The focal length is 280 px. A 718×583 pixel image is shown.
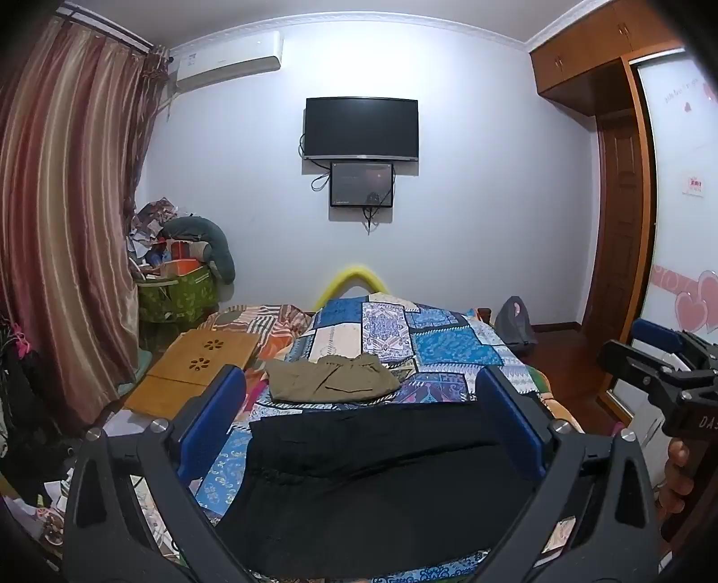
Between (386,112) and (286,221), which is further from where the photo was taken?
(286,221)

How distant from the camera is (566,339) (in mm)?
1909

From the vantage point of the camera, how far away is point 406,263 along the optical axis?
1.875 m

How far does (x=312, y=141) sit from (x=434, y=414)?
1.650 metres

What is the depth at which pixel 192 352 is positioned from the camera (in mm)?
852

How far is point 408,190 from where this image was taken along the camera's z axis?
67.94 inches

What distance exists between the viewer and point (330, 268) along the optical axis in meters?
1.875

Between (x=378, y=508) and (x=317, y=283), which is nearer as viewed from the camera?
(x=378, y=508)

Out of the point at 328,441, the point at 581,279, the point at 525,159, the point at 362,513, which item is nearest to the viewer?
the point at 362,513

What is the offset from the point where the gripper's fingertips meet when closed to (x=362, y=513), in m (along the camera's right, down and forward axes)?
(0.004, 0.264, 0.146)

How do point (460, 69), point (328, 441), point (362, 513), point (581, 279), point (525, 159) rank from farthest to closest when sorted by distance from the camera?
1. point (581, 279)
2. point (525, 159)
3. point (460, 69)
4. point (328, 441)
5. point (362, 513)

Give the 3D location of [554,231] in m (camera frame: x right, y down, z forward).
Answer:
(1.587, -0.471, 1.804)

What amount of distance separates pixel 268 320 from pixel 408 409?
0.874 m

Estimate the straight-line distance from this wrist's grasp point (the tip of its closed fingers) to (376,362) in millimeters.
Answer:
660

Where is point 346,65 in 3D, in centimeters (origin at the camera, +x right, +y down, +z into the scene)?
(-9.7, -153.9, 143.7)

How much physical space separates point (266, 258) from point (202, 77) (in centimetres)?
152.7

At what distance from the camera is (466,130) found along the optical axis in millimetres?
1590

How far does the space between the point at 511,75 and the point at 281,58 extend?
1.754 metres

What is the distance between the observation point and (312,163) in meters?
1.661

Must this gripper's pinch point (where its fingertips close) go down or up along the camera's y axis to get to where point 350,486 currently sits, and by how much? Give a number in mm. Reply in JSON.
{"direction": "down", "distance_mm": 261}

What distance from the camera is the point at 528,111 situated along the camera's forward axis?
4.977 ft

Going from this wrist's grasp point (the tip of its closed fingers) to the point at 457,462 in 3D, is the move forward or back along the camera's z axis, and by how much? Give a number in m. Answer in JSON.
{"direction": "forward", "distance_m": 0.221}

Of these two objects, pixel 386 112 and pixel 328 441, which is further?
pixel 386 112

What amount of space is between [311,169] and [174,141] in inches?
45.99

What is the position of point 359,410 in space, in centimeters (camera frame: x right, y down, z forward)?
(-0.1, 26.0, 55.2)

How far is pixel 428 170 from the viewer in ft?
5.524

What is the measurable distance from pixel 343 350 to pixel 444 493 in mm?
612
